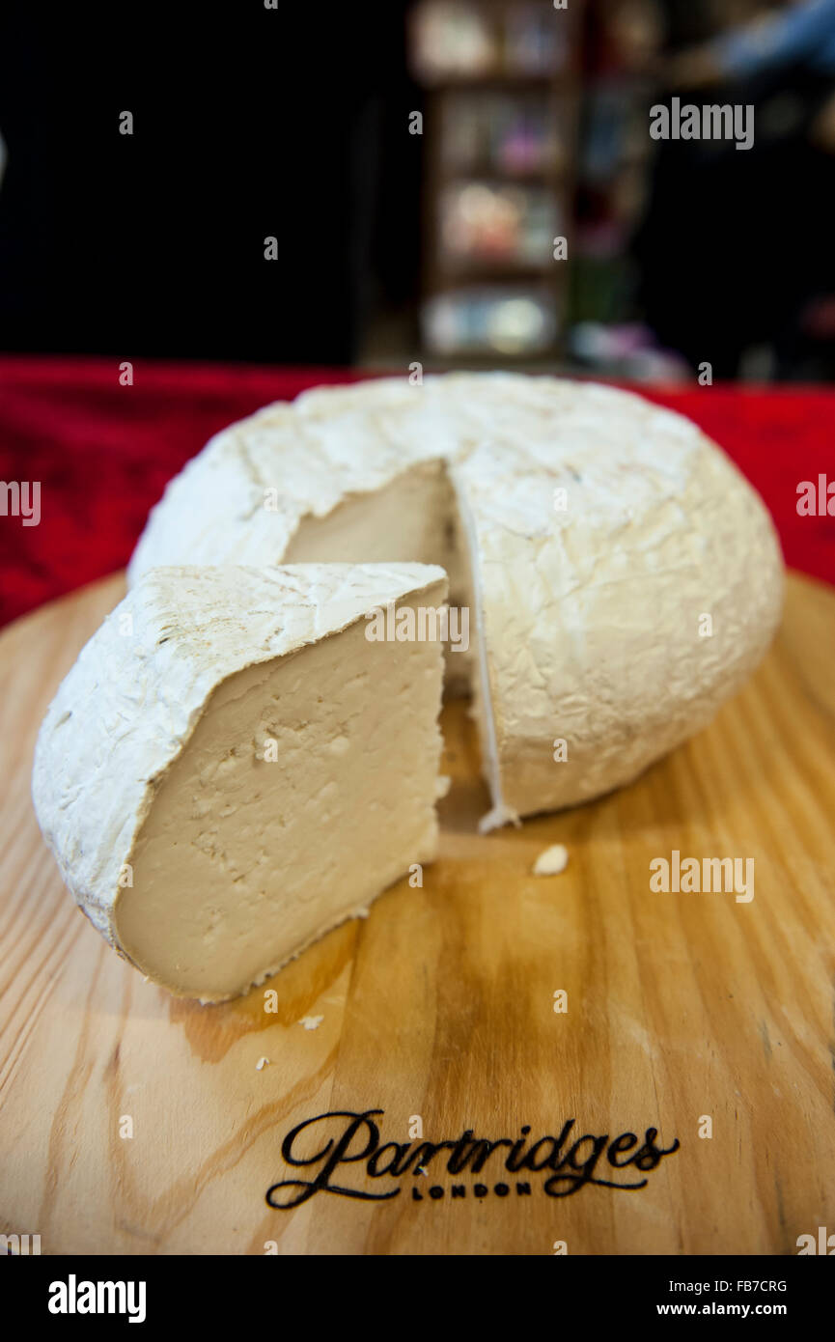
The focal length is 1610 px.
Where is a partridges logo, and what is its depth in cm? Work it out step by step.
Position in the image: (460, 1161)
Edges: (288, 1161), (678, 1145)
Size in the image = √((678 - 288)² + (1161 - 1145)²) = 390 px
True size ≈ 9.1 cm
Depth = focal length · true size / size in the image = 1610 · 9.1 / 390 = 37.6 cm
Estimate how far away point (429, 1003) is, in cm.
41.3
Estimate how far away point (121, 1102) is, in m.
0.384
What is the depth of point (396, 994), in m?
0.416
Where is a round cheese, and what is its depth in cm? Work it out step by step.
Position in the image: (522, 550)
Edges: (216, 437), (764, 647)
Size in the image = √((764 - 216)² + (647 - 437)²) = 587 px
True size ≈ 16.9 cm
Depth = focal length · true size / size in the image = 1610 · 16.9 / 587 = 46.4 cm
